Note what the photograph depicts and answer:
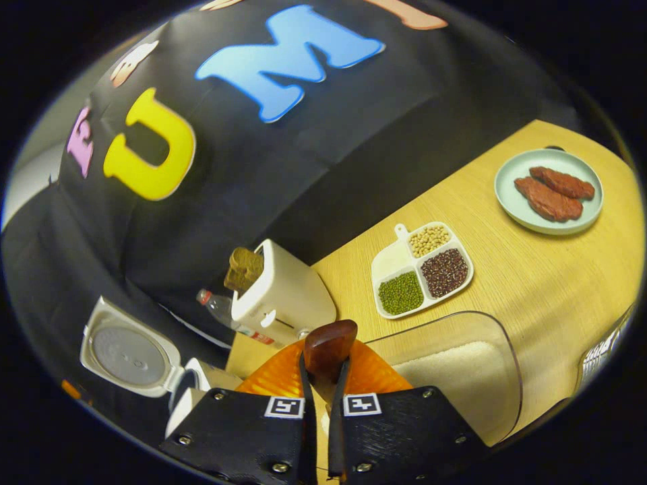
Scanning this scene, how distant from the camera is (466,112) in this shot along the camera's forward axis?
0.312 m

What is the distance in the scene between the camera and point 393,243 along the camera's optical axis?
38.2cm

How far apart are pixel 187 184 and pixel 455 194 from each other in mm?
616

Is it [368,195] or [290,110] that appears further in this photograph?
[368,195]

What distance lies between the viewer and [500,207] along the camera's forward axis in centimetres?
26.2

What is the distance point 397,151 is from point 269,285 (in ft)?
1.244

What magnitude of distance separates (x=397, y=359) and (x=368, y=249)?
280mm

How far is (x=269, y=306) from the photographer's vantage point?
12.41 inches

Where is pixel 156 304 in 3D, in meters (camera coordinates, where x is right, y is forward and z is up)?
(-0.626, 0.603, -0.261)

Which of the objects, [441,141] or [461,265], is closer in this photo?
[461,265]

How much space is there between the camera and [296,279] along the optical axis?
1.206 feet

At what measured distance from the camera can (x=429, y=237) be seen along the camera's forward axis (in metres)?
0.338

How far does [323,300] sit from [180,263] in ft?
1.603

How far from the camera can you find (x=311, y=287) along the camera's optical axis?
0.391 metres

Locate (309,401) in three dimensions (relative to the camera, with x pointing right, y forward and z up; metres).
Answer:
(-0.006, 0.065, -0.072)

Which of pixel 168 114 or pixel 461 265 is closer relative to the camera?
pixel 461 265

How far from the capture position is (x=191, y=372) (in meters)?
0.311
